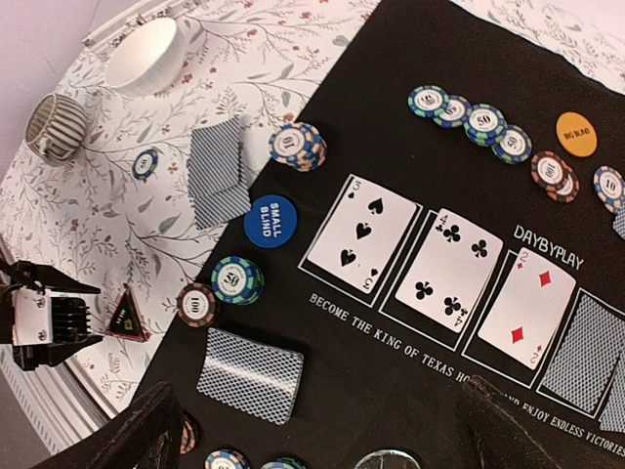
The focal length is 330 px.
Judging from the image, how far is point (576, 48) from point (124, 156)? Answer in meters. 0.588 meters
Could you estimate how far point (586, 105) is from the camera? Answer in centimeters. 25.1 centimeters
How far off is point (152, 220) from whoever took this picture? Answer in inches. 13.3 inches
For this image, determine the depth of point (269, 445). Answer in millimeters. 247 millimeters
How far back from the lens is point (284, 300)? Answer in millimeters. 278 millimeters
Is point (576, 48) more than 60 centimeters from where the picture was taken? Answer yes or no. no
